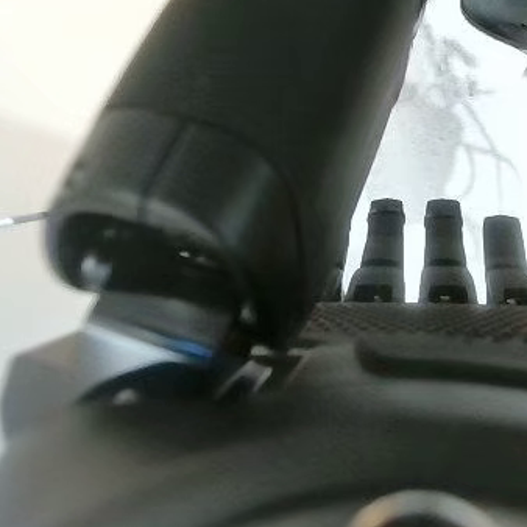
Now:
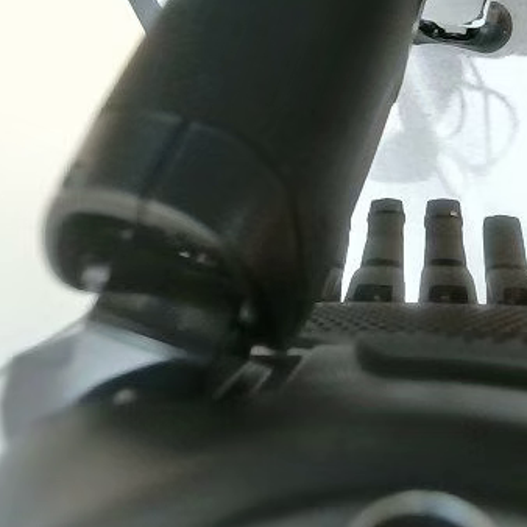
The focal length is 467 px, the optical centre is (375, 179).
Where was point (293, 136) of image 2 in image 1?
on the gripper
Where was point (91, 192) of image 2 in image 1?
on the gripper
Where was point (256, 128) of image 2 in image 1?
on the gripper
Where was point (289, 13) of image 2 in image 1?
on the gripper
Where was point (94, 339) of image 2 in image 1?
on the gripper
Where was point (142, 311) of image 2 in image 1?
on the gripper
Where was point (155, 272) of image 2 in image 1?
on the gripper
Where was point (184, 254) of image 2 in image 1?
on the gripper
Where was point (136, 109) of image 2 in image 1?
on the gripper
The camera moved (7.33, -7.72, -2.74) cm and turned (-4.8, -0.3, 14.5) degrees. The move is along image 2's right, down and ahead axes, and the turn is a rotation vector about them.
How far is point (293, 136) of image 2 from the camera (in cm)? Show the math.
Match in image 1: it moves with the camera, so can't triangulate
Estimated depth ~ 5.4 cm
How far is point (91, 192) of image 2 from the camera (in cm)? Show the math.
Match in image 1: it moves with the camera, so can't triangulate
Estimated depth ~ 4.8 cm
